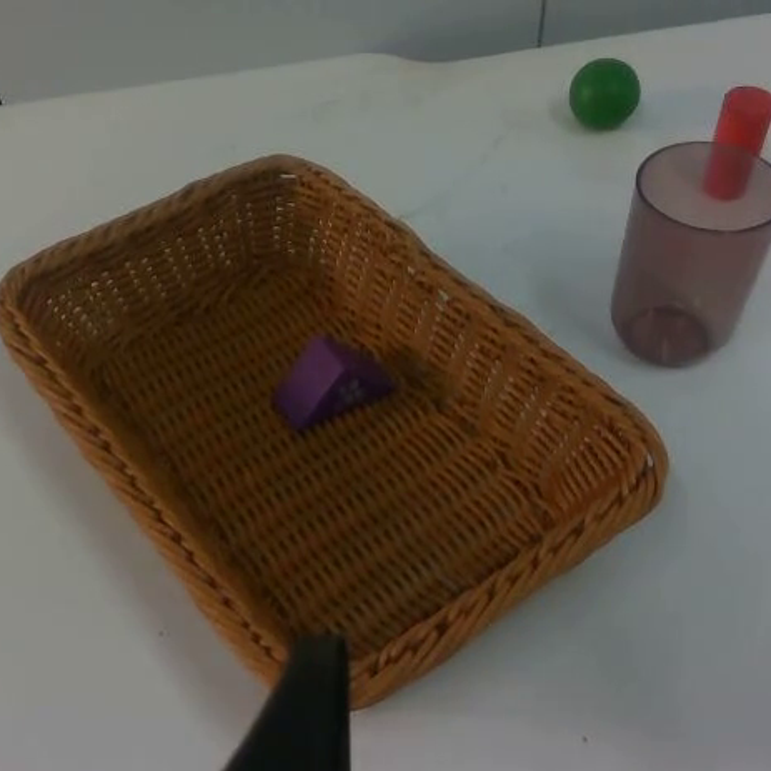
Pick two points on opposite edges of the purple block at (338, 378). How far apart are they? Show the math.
Physical size ≈ 5.3 cm
Edge pixels: (292, 425), (364, 353)
Apparent size = sqrt((364 - 292)^2 + (425 - 353)^2) = 102 px
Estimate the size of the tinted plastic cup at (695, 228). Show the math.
Physical size ≈ 11.3 cm
Edge pixels: (642, 357), (729, 148)
Apparent size = sqrt((729 - 642)^2 + (357 - 148)^2) = 226 px
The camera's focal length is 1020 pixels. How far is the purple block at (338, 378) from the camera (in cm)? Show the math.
Distance from the camera = focal length * physical size / apparent size = 1020 * 5.3 / 102 = 53.0 cm
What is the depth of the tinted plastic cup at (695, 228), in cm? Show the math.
Distance from the camera = focal length * physical size / apparent size = 1020 * 11.3 / 226 = 51.0 cm
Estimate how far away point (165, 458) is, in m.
0.517
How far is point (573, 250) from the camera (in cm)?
61.4
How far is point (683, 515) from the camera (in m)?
0.482
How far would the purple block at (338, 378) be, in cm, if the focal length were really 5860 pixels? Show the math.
Distance from the camera = focal length * physical size / apparent size = 5860 * 5.3 / 102 = 304.5 cm
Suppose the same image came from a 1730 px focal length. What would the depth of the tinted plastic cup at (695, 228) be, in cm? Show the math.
Distance from the camera = focal length * physical size / apparent size = 1730 * 11.3 / 226 = 86.5 cm
